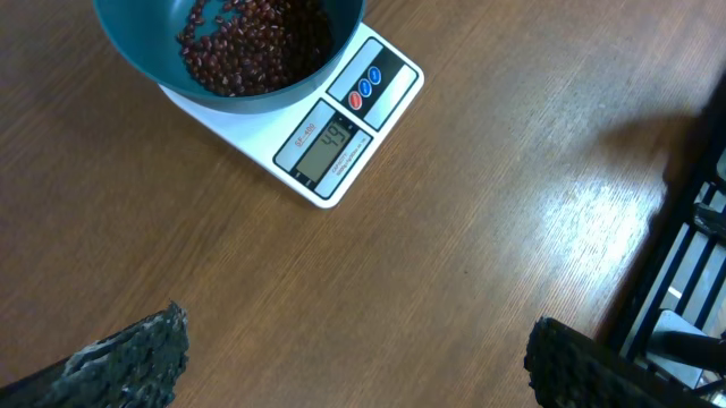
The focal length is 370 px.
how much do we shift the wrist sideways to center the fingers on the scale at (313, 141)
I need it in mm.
Close to 41 mm to the left.

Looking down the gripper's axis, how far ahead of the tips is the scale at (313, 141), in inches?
The scale at (313, 141) is 8.8 in ahead.

